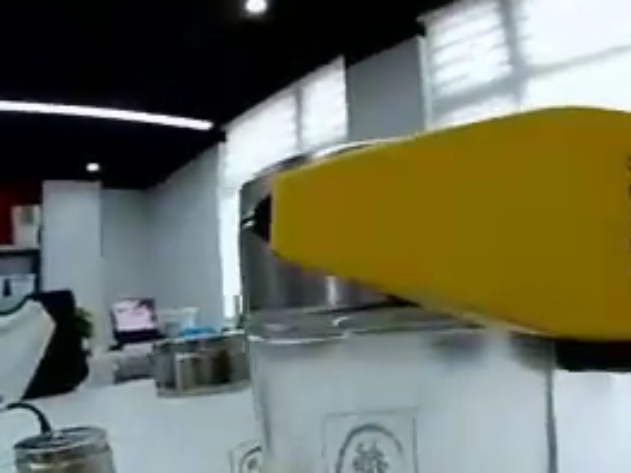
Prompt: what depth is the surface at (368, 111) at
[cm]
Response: Looks like 320.5 centimeters.

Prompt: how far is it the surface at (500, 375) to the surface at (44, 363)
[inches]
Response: It's about 48.9 inches.

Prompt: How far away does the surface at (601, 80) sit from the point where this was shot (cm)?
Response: Around 209.7 centimeters.

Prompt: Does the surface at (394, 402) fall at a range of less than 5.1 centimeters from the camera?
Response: no

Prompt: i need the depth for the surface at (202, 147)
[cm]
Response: Around 485.6 centimeters.

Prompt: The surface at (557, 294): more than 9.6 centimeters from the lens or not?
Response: no

